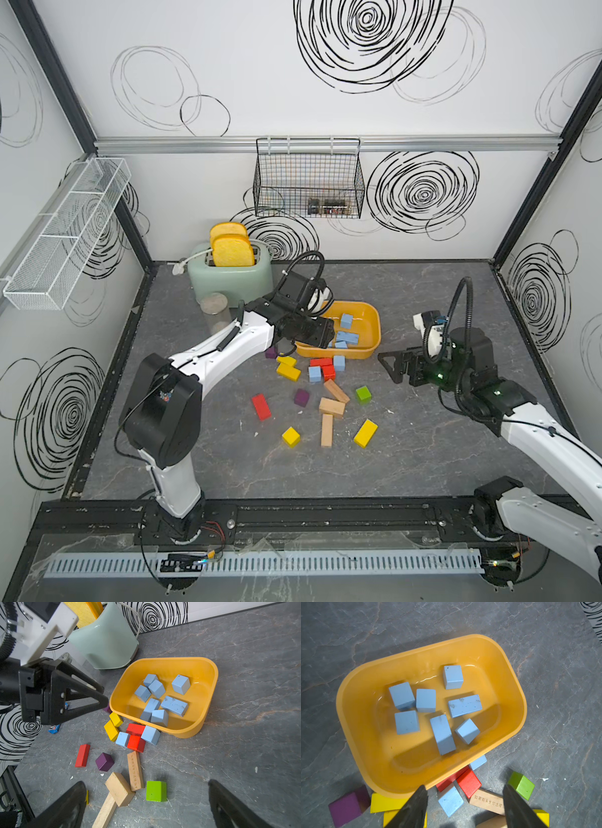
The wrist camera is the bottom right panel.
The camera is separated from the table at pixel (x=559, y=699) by 32 cm.
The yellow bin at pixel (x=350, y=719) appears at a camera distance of 15 cm.
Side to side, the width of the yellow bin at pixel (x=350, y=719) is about 16 cm.
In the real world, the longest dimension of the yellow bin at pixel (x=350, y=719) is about 25 cm.
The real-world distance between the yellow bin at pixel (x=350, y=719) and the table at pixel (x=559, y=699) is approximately 41 cm.
